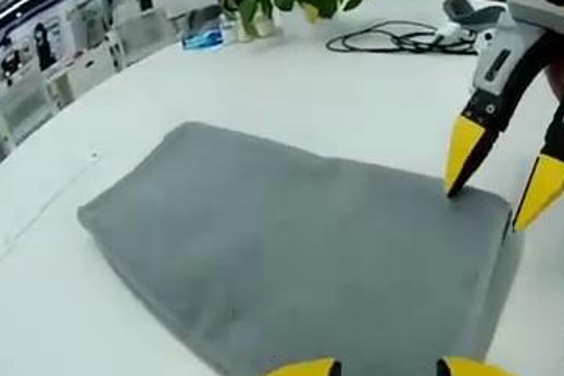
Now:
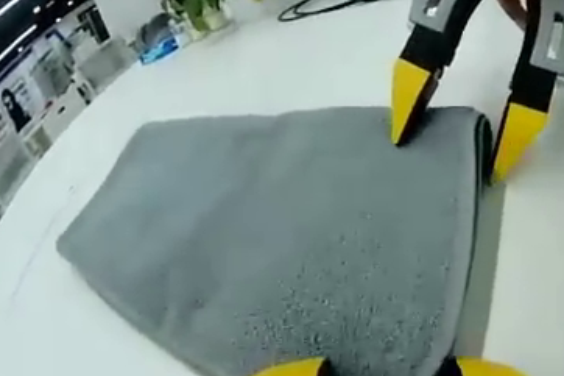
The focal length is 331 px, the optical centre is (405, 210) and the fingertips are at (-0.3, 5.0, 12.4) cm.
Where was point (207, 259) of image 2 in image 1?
[246, 277]
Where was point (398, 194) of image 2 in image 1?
[428, 263]
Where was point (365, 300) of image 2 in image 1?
[391, 346]
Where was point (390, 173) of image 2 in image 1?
[424, 244]
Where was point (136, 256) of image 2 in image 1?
[168, 253]
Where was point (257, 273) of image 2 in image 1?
[295, 304]
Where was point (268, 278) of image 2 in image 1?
[305, 311]
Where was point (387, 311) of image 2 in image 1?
[408, 358]
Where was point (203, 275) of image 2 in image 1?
[239, 290]
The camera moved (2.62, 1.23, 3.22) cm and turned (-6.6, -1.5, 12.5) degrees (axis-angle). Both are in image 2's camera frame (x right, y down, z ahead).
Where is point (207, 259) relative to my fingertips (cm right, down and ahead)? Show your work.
In image 1: (246, 277)
Lens distortion: too large to triangulate
Depth ≈ 15.9 cm
Right of the camera ≈ -11.0 cm
Down from the camera ≈ 2.7 cm
From the fingertips = (right, down, depth) − fingertips = (-11.0, 2.7, 15.9) − (-0.3, 5.0, 12.4) = (-10.7, -2.3, 3.5) cm
Between the fingers? no
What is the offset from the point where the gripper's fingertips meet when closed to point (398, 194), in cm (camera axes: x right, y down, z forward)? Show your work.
In image 1: (428, 263)
Lens distortion: small
With the camera's turn undone = (428, 263) rotated by (6.6, 1.5, -12.5) degrees = (443, 218)
Disparity in x = 443 − 398 = 45 px
Pixels from centre = 443 − 405 = 38 px
Depth = (focal length × move right − pixels from centre × move ahead) / disparity = (331 × 2.62 − 38 × 3.22) / 45 = (867.22 − 122.36) / 45 = 744.86 / 45 = 16.6 cm
Right of the camera = (x − centre x) × depth / focal length = (398 − 405) × 16.6 / 331 = -0.4 cm
Down from the camera = (y − centre y) × depth / focal length = (194 − 210) × 16.6 / 331 = -0.8 cm
From the fingertips = (right, down, depth) − fingertips = (-0.4, -0.8, 16.6) − (-0.3, 5.0, 12.4) = (-0.1, -5.8, 4.2) cm
Between the fingers? no
